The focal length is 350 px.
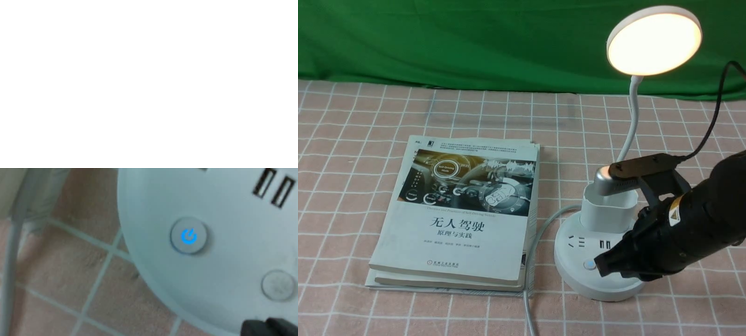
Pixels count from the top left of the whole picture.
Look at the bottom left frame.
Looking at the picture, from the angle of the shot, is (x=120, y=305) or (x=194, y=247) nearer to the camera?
(x=194, y=247)

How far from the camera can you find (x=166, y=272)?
162 mm

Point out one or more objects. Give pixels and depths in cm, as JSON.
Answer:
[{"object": "plain button", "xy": [278, 285], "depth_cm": 15.8}, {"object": "blue-lit power button", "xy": [188, 236], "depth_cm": 15.9}]

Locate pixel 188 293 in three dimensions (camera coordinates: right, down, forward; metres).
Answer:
(0.018, 0.019, 0.162)

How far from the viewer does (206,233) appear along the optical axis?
159mm

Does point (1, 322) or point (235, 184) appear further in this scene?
point (1, 322)

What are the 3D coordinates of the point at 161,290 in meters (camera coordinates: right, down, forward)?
(0.006, 0.018, 0.164)

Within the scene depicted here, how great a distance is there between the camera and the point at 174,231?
0.160 metres

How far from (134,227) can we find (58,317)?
7.3 centimetres

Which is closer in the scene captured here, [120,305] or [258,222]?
[258,222]

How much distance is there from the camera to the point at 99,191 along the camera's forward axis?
191mm

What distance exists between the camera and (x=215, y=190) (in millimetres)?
158

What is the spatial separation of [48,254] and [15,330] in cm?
4.8

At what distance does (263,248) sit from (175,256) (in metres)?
0.039

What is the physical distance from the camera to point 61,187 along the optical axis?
0.192 m

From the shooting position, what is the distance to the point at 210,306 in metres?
0.162

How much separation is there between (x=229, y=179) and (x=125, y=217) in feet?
0.162

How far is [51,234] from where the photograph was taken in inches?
7.63
